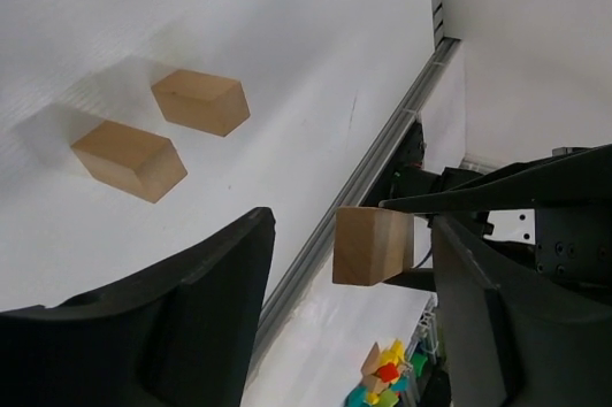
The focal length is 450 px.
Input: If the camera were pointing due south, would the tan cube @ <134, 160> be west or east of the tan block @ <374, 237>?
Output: east
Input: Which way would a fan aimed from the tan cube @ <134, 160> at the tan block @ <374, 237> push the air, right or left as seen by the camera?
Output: right
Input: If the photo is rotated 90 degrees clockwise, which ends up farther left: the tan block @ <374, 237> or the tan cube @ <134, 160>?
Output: the tan block
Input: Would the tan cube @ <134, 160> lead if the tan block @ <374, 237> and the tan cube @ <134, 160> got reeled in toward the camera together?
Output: no
